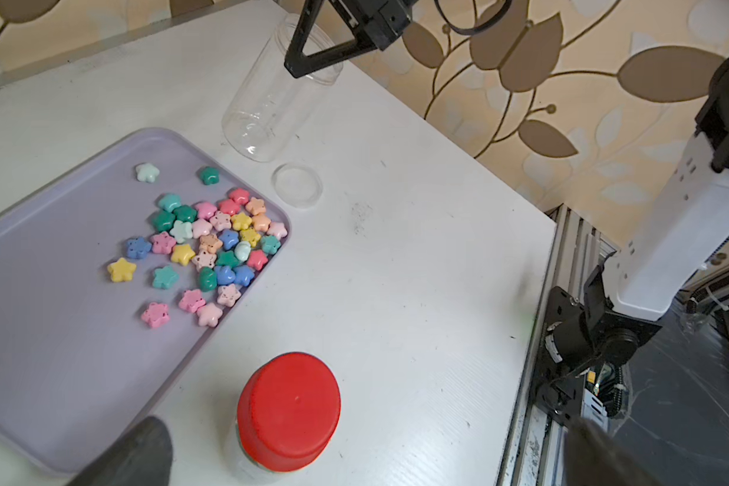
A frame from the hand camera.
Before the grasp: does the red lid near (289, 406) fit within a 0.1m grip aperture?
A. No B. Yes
B
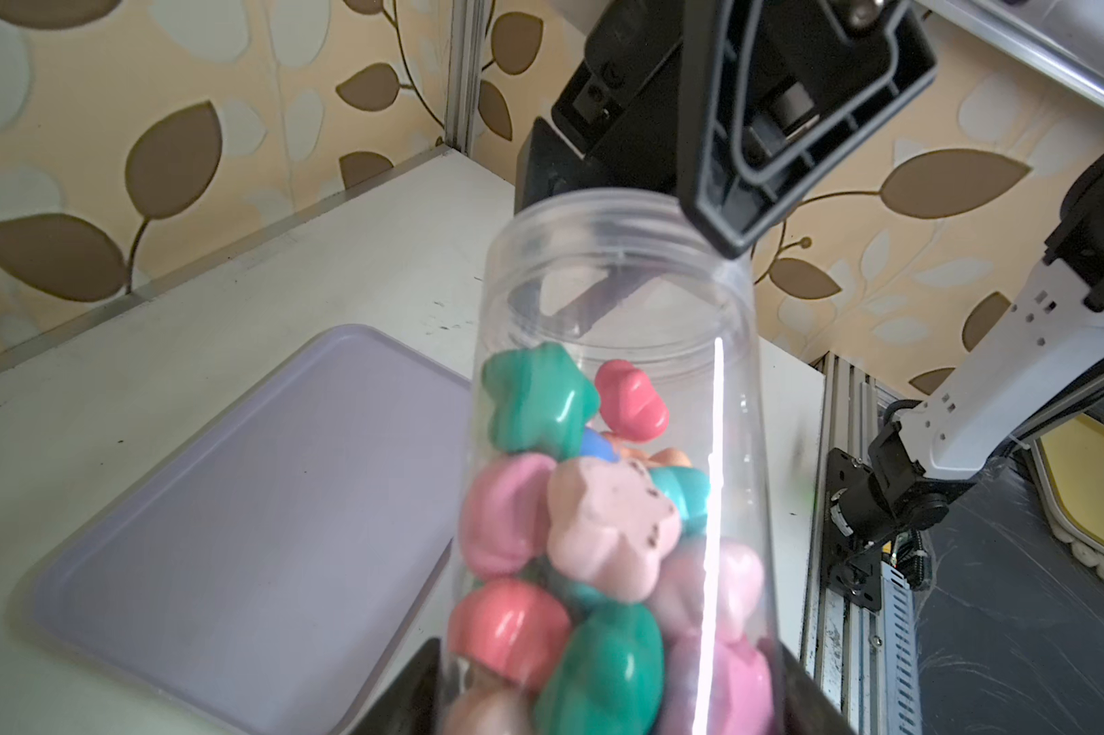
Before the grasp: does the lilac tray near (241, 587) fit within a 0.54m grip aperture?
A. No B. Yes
B
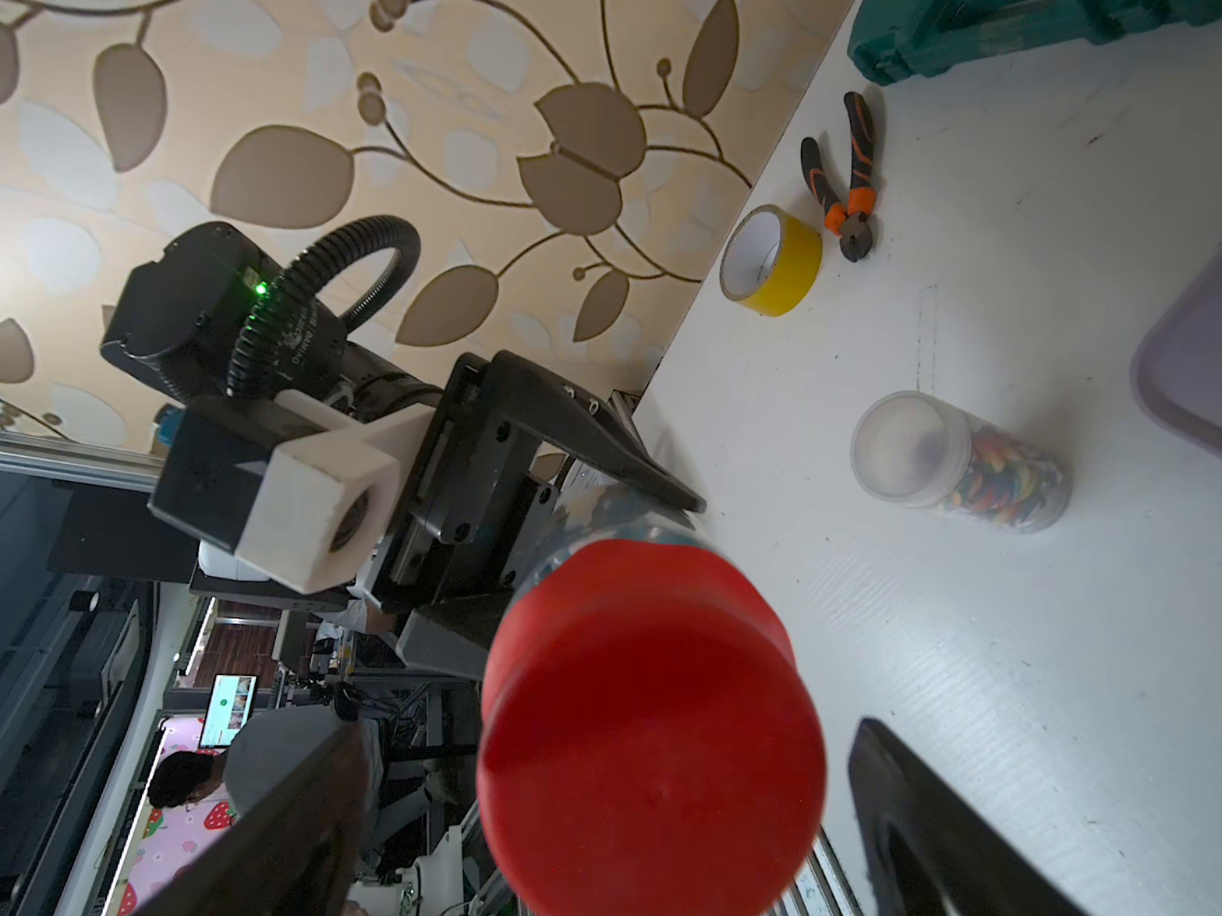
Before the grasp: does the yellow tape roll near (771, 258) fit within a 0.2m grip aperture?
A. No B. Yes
B
